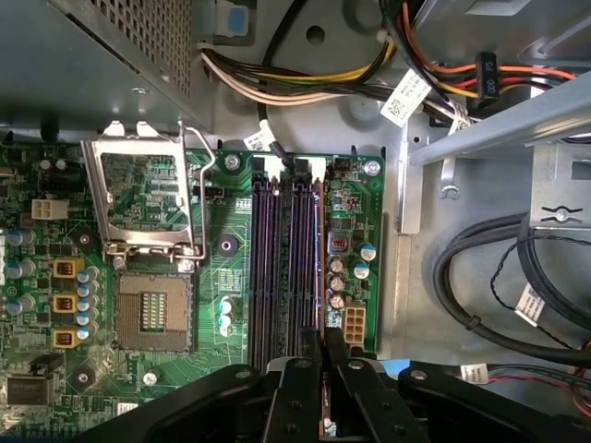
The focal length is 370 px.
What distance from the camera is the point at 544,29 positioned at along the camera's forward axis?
14.4cm

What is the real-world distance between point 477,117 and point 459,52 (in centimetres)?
3.1

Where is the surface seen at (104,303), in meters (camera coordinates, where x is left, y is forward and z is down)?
(0.102, 0.192, 0.041)

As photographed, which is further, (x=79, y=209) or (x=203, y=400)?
(x=79, y=209)

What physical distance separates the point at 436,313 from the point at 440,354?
25 mm

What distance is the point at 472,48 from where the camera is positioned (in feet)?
0.529

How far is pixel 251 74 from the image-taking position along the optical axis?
178 mm

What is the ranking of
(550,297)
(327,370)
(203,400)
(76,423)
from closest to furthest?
(203,400) → (327,370) → (550,297) → (76,423)

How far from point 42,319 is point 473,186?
9.70 inches

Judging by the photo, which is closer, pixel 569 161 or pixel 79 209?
pixel 569 161

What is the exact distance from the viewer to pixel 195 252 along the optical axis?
0.188 meters

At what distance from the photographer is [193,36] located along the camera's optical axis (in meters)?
0.160

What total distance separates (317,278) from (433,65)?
11.1 cm

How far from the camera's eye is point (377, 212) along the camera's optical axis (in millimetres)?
191

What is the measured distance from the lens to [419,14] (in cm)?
14.2

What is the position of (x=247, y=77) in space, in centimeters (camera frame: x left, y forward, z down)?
(2.4, 18.1, -7.4)

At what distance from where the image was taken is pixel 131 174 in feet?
0.620

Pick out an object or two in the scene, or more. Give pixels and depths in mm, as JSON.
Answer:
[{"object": "ram", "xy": [321, 259], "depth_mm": 180}]
